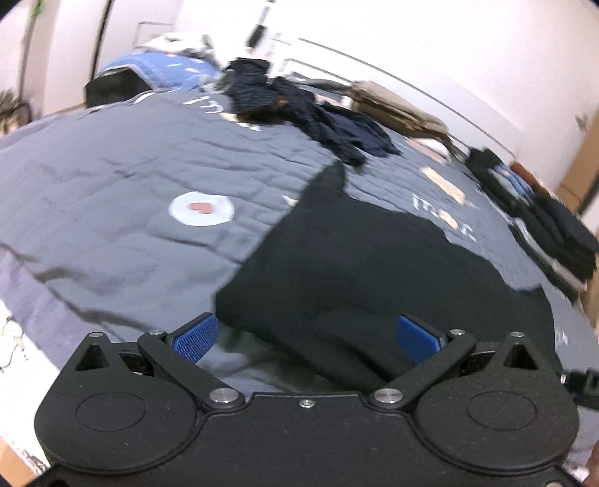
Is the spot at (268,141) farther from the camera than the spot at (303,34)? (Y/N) N.
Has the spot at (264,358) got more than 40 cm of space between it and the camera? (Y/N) N.
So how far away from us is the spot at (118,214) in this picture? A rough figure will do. About 24 cm.
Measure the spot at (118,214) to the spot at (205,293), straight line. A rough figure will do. About 13 cm.
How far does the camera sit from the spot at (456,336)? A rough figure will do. About 9 cm.
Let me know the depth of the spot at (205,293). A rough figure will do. About 22 cm.
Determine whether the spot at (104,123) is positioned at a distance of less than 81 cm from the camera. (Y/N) Y.
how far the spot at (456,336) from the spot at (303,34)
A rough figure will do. About 203 cm.
